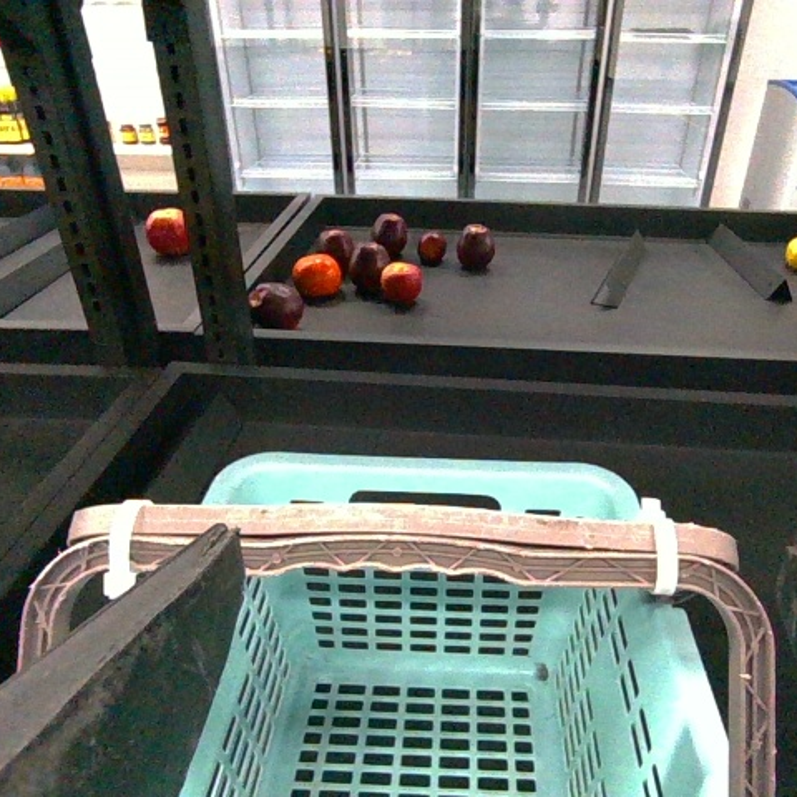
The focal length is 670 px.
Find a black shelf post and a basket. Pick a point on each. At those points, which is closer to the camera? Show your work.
Black shelf post: pixel (176, 24), depth ≈ 62.5 cm
Basket: pixel (409, 679), depth ≈ 54.3 cm
Compare the depths: 54.3 < 62.5
Answer: basket
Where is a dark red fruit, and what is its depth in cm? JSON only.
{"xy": [391, 231], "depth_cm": 137.2}
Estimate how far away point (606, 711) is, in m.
0.408
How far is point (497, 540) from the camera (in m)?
0.249
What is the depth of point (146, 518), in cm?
25.7
